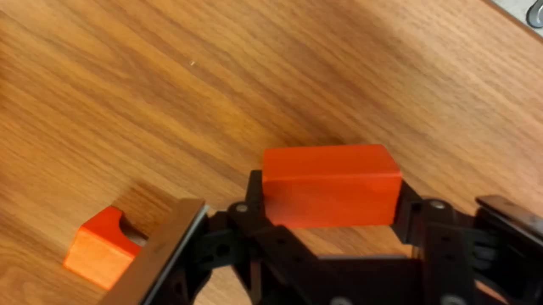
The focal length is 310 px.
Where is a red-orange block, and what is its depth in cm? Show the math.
Location: (331, 184)
Endpoints: (262, 188), (401, 184)
Apparent size = sqrt((401 - 262)^2 + (188 - 184)^2) = 139 px
Physical size: about 6.0 cm
Depth = focal length * physical size / apparent size = 310 * 6.0 / 139 = 13.4 cm
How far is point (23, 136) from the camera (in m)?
0.192
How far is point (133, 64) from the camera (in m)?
0.175
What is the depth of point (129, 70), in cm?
17.6
